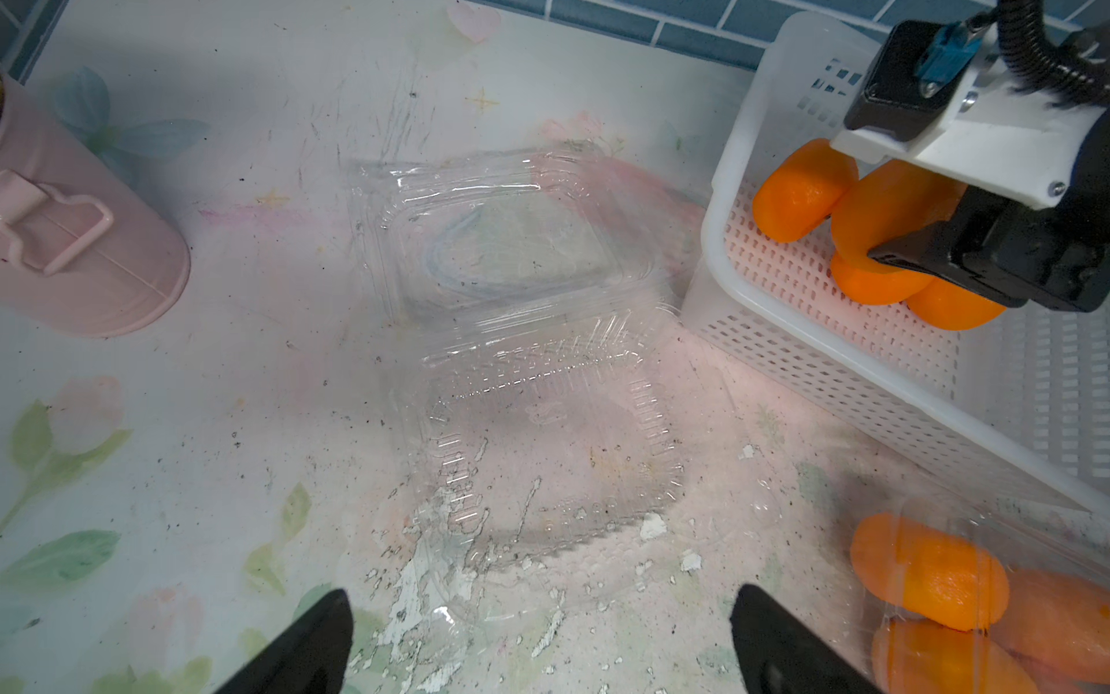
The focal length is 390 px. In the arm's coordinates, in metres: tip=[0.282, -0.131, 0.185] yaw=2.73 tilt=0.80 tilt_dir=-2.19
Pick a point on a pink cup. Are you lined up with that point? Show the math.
Pink cup: pixel (94, 268)
Where the gripper would land if lowered vertically: (487, 535)
Offset right in the image ≈ -0.225 m
Offset up in the image ≈ 0.134 m
Image right, in the arm's axes = (cos(yaw), sin(yaw)) = (cos(2.73), sin(2.73)) = (-0.916, 0.400)
Image up, in the arm's axes = (-sin(yaw), cos(yaw)) = (-0.400, -0.916)
Move = offset right · image right + offset up · image up = -0.225 · (-0.916, 0.400) + 0.134 · (-0.400, -0.916) = (0.152, -0.213) m
Goal = tip + move = (0.282, -0.131) + (0.152, -0.213) = (0.434, -0.344) m
Length of the move = √(0.152² + (-0.213)²) = 0.262 m
Lined up (within 0.02 m)? 0.262 ≥ 0.02, so no
